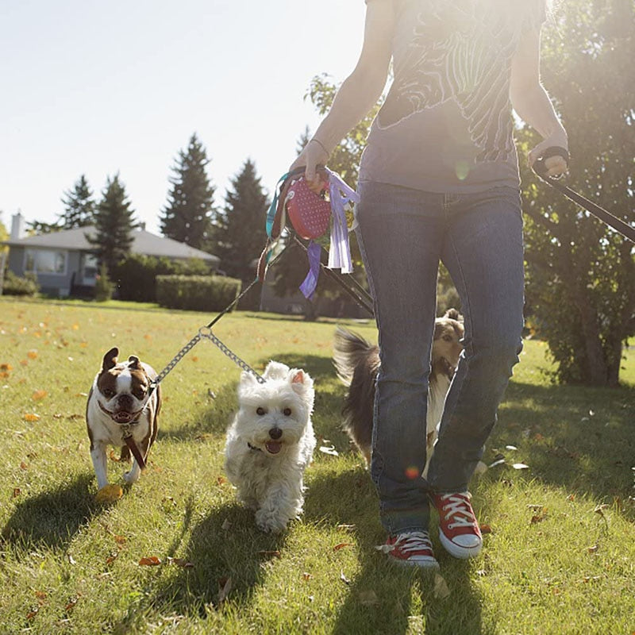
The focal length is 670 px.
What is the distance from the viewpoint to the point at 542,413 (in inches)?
271

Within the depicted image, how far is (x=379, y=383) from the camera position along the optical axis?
2697mm

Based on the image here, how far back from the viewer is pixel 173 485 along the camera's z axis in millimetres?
3615

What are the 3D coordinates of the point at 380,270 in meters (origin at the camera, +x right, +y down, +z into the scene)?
(0.24, -0.18, 2.59)

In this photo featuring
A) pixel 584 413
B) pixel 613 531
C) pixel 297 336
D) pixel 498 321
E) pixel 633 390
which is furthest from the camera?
pixel 297 336

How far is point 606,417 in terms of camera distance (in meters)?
6.92

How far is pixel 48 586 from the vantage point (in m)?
2.33

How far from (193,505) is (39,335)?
8.85 m

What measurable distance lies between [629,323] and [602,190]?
2065 millimetres

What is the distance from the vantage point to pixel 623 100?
887cm

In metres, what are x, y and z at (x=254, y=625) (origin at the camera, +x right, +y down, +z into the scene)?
(-0.20, 0.96, 2.09)

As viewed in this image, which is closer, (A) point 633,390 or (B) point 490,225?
(B) point 490,225

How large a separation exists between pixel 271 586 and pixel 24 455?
2255 millimetres

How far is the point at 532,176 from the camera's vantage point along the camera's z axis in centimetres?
912

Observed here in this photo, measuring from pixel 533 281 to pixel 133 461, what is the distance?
26.6 ft

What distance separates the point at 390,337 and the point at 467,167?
706 millimetres

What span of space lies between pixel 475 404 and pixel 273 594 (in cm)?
102

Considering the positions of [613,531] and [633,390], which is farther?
[633,390]

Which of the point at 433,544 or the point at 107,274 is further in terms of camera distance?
the point at 107,274

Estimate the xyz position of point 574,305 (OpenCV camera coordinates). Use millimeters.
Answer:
(3848, -184, 10102)

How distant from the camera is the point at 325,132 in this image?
103 inches

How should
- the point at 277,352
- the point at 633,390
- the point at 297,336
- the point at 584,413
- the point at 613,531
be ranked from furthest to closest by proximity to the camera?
1. the point at 297,336
2. the point at 277,352
3. the point at 633,390
4. the point at 584,413
5. the point at 613,531

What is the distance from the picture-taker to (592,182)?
9305mm
